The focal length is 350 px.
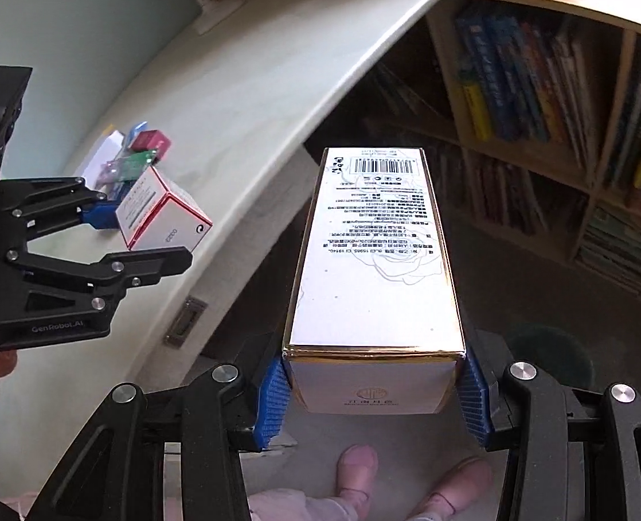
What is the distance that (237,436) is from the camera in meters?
0.069

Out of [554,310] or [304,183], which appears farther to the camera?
[554,310]

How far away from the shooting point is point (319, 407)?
11.0 centimetres

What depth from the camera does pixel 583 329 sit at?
704 mm

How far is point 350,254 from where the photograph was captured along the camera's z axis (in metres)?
0.110

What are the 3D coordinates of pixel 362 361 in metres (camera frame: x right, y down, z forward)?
(0.010, 0.026, 0.087)

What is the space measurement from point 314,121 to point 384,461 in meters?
0.853

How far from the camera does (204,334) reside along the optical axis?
0.479m

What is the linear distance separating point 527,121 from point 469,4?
253 mm

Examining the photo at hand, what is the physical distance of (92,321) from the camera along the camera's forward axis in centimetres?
13.1

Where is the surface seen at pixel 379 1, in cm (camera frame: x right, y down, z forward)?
(6.4, -32.5, 35.2)

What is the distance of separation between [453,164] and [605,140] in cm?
42.3

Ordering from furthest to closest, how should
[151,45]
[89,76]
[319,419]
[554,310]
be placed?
[319,419]
[554,310]
[151,45]
[89,76]

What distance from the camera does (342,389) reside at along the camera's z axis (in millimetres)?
99

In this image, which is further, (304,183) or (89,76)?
(89,76)

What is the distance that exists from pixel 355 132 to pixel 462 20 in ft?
1.492

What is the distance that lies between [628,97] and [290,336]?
0.514 metres

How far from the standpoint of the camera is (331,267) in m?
0.107

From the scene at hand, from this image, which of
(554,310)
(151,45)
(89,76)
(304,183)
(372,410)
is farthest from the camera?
(554,310)

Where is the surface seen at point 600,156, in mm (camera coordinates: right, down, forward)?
(441, -155, 408)

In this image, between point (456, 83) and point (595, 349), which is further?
point (595, 349)

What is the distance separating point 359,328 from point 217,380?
39 millimetres

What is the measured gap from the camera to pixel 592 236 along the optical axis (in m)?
0.612
